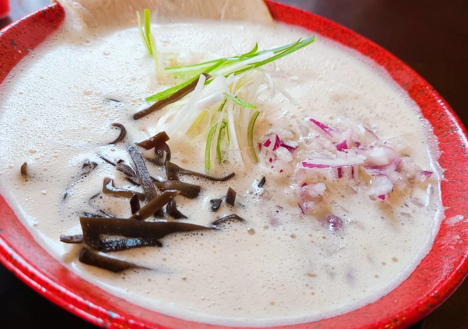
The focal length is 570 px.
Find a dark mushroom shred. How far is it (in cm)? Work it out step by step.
Position in the image: (131, 229)
Opposite edges: (82, 230), (216, 228)
Span in the image = sqrt((216 - 82)^2 + (230 - 228)^2) = 134 px
True span ≈ 5.0 cm
Distance = focal length * true span / span in the image = 570 * 5.0 / 134 = 21.3 cm
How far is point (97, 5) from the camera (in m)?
0.318
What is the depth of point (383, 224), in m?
0.239
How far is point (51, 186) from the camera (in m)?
0.229
